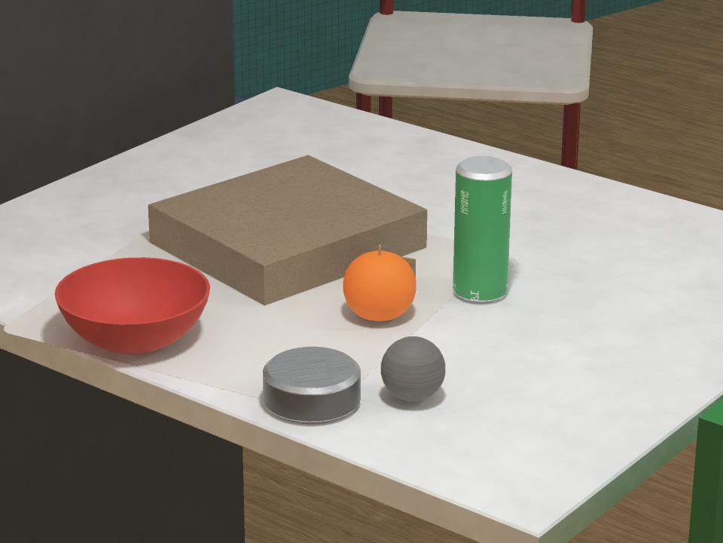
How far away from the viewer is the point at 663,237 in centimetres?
213.6

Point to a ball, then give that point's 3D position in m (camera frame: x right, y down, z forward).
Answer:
[413,369], at (0.044, 0.084, 1.784)

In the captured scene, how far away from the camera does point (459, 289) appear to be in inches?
78.59

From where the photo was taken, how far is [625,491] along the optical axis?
172.8 cm

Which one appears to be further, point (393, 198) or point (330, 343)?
point (393, 198)

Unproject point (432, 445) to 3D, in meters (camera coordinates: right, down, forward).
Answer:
(0.060, 0.146, 1.750)

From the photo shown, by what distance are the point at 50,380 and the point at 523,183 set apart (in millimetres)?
623

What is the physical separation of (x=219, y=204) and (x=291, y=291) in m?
0.149

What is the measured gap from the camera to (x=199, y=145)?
236.2 centimetres

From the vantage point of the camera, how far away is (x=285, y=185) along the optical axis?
214.5cm

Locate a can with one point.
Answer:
(312, 385)

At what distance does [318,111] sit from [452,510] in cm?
88.5

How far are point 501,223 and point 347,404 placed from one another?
0.913ft

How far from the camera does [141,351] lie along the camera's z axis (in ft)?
6.160

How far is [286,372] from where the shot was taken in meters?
1.792

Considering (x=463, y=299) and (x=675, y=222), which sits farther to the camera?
(x=675, y=222)

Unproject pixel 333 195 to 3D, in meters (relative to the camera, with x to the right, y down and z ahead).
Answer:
(-0.029, -0.077, 2.122)

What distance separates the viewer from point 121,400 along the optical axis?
8.475 feet

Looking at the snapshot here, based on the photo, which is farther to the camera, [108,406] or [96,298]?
[108,406]
